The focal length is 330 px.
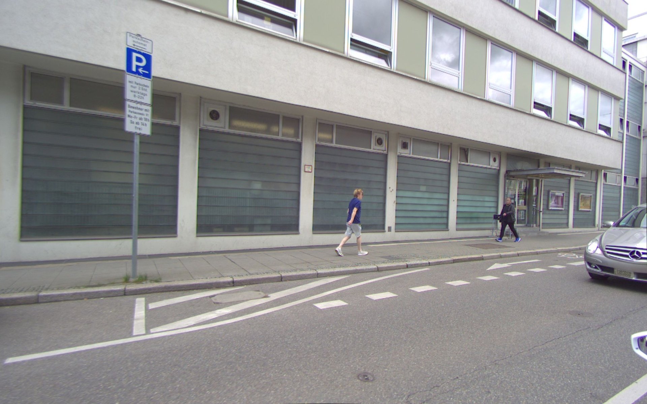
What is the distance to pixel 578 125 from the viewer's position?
17.3m

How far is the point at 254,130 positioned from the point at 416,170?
21.0 feet

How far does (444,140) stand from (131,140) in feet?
35.9

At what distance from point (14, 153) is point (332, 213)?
25.6 feet

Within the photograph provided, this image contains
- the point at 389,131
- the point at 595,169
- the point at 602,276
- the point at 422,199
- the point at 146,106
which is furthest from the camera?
the point at 595,169

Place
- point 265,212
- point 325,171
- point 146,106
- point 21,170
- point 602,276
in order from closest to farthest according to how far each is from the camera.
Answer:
1. point 146,106
2. point 21,170
3. point 602,276
4. point 265,212
5. point 325,171

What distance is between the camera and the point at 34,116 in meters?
6.81

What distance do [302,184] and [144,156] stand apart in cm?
420

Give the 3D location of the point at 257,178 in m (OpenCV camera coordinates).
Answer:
(-1.92, -0.69, 9.34)

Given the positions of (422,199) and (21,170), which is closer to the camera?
(21,170)

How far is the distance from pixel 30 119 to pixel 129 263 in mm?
3549

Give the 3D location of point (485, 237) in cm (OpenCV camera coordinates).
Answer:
(645, 127, 1344)

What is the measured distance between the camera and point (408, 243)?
35.2ft

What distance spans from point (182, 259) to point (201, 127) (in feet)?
10.7

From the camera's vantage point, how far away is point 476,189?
1452 cm

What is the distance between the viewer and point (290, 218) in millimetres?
10050

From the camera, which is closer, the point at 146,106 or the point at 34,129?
the point at 146,106

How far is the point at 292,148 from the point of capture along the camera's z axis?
9908mm

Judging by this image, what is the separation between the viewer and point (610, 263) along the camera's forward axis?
6812mm

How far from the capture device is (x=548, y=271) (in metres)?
7.57

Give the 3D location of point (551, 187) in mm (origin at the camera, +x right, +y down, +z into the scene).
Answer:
(12123, -870, 17851)

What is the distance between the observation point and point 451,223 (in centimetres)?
1360
